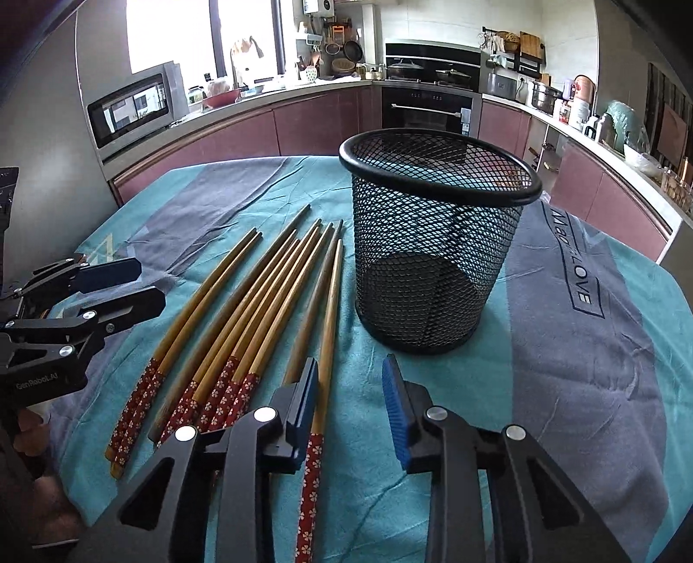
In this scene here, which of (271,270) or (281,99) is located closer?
(271,270)

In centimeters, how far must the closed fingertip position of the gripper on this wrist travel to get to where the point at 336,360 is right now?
0.9

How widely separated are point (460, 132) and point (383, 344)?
2161 mm

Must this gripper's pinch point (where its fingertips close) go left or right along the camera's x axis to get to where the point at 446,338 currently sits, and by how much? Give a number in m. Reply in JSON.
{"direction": "right", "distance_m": 0.047}

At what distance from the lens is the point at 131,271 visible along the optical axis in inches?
5.42

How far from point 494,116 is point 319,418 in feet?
7.236

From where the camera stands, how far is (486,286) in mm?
105

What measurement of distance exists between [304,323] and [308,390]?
0.054 m

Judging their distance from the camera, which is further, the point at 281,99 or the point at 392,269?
the point at 281,99

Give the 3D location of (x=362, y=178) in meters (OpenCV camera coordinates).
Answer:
(0.004, -0.039, 0.079)

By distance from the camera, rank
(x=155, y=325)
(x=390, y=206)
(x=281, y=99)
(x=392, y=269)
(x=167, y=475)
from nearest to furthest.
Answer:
1. (x=167, y=475)
2. (x=390, y=206)
3. (x=392, y=269)
4. (x=155, y=325)
5. (x=281, y=99)

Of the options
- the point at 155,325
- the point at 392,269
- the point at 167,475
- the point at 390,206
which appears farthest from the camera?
the point at 155,325

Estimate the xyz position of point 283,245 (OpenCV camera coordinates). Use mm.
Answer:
(-47, -39, 188)

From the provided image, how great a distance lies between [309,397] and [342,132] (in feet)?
5.753

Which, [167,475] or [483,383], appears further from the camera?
[483,383]

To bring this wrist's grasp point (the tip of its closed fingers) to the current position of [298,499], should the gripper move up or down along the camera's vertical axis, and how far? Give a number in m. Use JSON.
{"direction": "down", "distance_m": 0.046}

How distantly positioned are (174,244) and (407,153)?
8.43 inches

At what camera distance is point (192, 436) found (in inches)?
2.38

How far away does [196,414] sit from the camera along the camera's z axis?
106 mm

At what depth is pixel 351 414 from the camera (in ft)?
0.365

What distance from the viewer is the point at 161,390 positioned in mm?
115

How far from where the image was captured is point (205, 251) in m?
0.193

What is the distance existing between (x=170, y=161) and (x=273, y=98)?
0.524 metres

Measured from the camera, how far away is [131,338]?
0.450ft

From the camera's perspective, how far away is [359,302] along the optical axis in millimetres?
143

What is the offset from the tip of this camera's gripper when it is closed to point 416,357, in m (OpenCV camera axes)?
(0.033, -0.007, 0.001)

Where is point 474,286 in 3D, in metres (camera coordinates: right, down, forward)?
(0.052, -0.005, 0.100)
